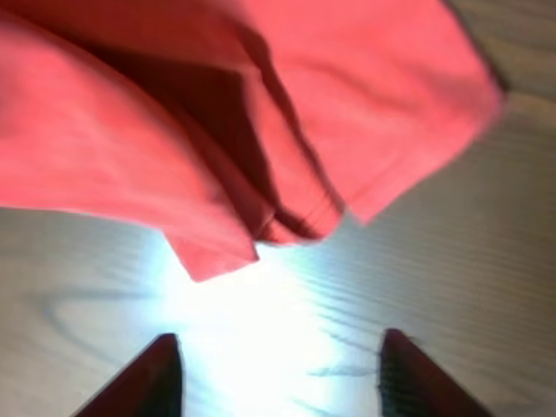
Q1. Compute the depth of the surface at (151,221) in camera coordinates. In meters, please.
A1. 0.332 m

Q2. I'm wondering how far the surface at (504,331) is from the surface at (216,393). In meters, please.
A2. 0.217 m

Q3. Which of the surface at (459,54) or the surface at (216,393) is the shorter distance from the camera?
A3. the surface at (459,54)

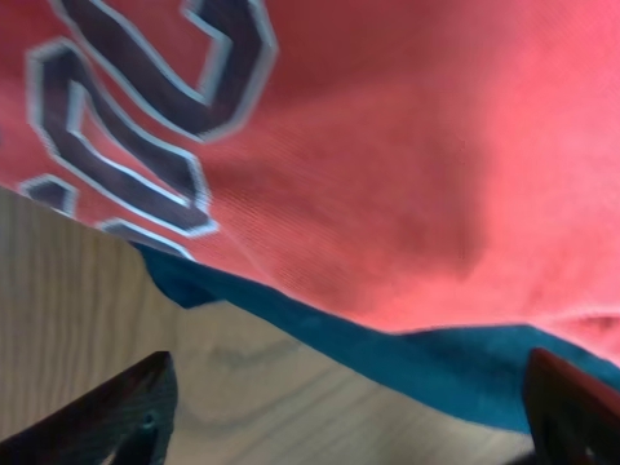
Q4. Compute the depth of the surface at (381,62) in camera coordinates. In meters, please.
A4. 0.081 m

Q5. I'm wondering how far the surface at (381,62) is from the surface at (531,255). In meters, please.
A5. 0.063 m

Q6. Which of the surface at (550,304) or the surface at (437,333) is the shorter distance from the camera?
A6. the surface at (550,304)

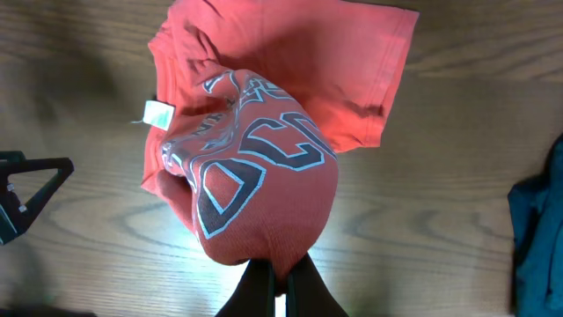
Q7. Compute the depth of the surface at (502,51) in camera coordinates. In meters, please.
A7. 0.358 m

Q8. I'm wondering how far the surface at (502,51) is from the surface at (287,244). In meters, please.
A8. 0.424 m

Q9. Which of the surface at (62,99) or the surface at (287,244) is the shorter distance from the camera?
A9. the surface at (287,244)

